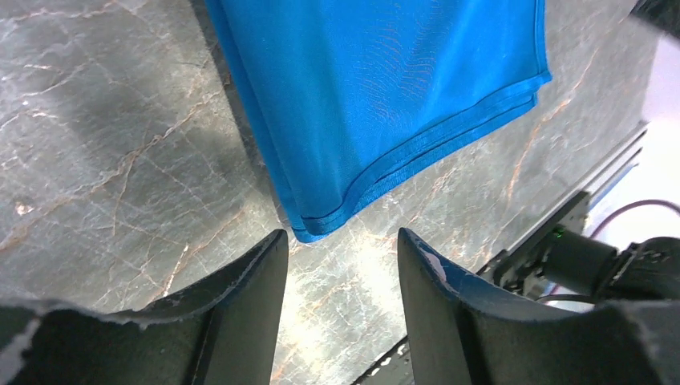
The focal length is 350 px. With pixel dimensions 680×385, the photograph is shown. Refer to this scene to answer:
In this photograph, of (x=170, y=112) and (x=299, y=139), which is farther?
(x=299, y=139)

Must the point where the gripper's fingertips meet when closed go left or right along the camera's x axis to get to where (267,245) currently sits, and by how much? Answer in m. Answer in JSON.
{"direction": "left", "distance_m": 0.025}

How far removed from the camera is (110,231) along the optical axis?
0.131 meters

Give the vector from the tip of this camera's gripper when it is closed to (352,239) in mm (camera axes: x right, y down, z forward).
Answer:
(6, 9, 63)

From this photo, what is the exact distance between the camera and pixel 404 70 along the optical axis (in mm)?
191

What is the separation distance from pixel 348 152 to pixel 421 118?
0.059 m

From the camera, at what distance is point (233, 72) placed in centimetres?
13.7

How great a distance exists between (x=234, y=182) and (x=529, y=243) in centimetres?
33.8

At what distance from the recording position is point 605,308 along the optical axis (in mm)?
34

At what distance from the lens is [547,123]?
1.064 ft

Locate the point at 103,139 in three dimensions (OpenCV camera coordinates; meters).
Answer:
(-0.086, -0.019, 0.121)

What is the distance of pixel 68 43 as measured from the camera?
0.108 metres

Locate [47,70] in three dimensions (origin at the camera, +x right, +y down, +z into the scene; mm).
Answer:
(-93, -38, 107)

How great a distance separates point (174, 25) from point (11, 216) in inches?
3.31

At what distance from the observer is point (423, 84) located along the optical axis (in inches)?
7.98

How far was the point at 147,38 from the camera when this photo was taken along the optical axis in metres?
0.120

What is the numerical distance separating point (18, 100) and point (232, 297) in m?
0.095

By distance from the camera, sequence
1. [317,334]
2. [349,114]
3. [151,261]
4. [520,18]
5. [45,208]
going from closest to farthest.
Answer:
1. [45,208]
2. [151,261]
3. [349,114]
4. [317,334]
5. [520,18]

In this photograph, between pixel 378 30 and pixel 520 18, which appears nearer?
pixel 378 30

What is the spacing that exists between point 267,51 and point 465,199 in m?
0.199

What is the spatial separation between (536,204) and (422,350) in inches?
12.78

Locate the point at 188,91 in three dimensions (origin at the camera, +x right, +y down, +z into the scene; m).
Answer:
(-0.061, -0.039, 0.133)

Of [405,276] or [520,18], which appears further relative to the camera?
[520,18]

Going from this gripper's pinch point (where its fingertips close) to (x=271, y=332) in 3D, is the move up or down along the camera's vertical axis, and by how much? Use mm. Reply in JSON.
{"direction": "down", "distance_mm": 27}

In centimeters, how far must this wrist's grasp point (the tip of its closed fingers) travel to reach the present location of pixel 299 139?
4.7

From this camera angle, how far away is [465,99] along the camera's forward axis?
229 mm

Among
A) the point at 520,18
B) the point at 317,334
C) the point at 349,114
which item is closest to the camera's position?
the point at 349,114
